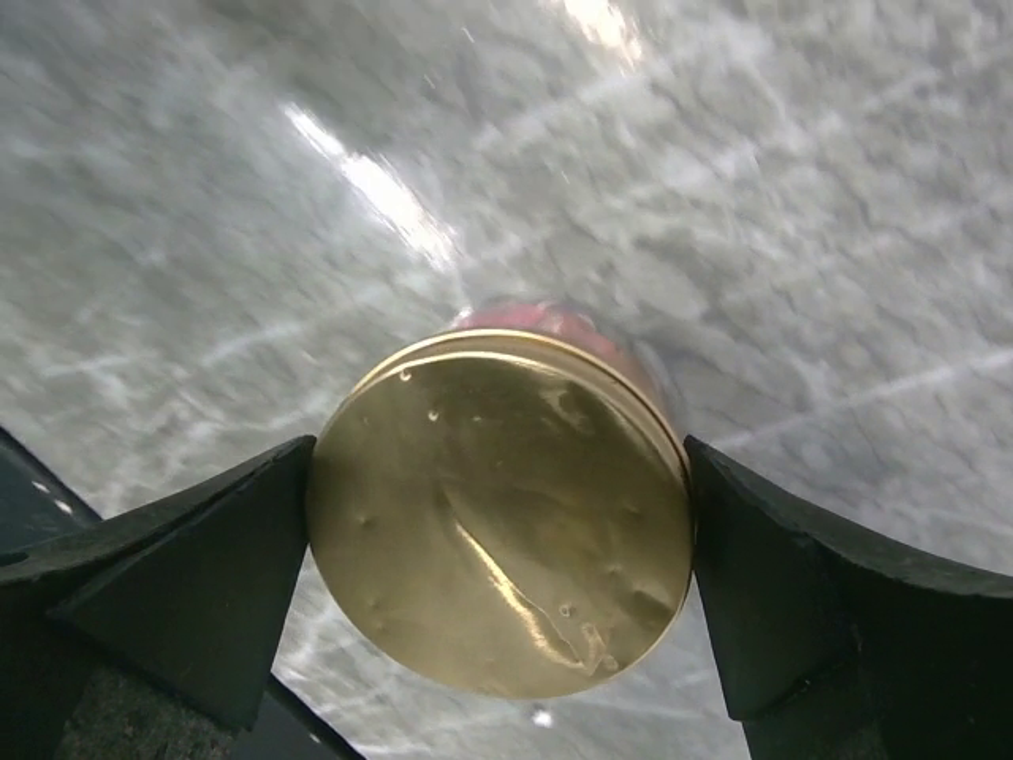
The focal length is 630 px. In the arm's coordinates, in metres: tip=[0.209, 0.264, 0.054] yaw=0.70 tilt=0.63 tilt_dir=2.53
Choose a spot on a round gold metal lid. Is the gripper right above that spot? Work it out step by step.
Round gold metal lid: at (497, 507)
Spot straight below the gripper: (496, 453)
Offset right in the image: about 0.007 m
Offset up in the image: about 0.001 m
Image right, in the arm's axes = (cos(yaw), sin(yaw)) = (cos(0.70), sin(0.70)) = (0.765, 0.644)
Image up, in the arm's axes = (-sin(yaw), cos(yaw)) = (-0.644, 0.765)
Move = offset right * image right + offset up * image up = 0.007 * (0.765, 0.644) + 0.001 * (-0.644, 0.765) = (0.005, 0.005) m
New position = tip + move = (0.209, 0.264) + (0.005, 0.005) = (0.214, 0.269) m
Distance to move = sqrt(0.005^2 + 0.005^2) = 0.007 m
Lined up (within 0.02 m)? 0.007 < 0.02, so yes
